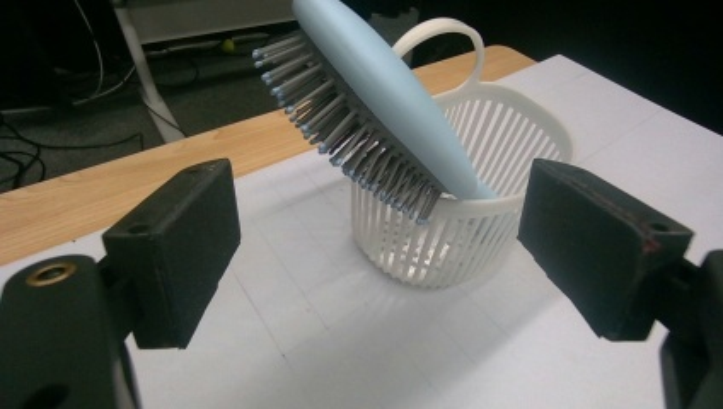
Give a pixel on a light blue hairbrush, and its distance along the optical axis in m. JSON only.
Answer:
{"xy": [375, 94], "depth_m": 0.110}

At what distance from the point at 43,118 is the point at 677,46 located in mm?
1849

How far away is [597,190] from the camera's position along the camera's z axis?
0.272ft

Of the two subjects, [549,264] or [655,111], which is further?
[655,111]

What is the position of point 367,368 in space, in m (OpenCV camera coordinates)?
(0.003, 0.095, 0.214)

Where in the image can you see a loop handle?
(439, 38)

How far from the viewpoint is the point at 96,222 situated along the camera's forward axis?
28.7 centimetres

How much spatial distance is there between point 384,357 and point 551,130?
181 mm

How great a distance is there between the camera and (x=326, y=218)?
28.8 centimetres

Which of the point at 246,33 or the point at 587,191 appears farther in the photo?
the point at 246,33

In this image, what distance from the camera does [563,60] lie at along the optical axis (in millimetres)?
514

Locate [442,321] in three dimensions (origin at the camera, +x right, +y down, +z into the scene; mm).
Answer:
(52, 75, 239)

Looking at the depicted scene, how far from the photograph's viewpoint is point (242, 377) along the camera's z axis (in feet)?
0.67

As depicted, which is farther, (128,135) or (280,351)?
(128,135)

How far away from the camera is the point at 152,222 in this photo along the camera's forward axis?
0.07 meters

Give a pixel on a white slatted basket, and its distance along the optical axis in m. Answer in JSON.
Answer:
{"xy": [464, 224], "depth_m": 0.193}

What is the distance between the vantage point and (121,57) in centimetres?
148.3

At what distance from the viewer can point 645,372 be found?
228 millimetres

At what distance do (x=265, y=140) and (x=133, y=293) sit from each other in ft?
1.05

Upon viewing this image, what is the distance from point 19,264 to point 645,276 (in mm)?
322
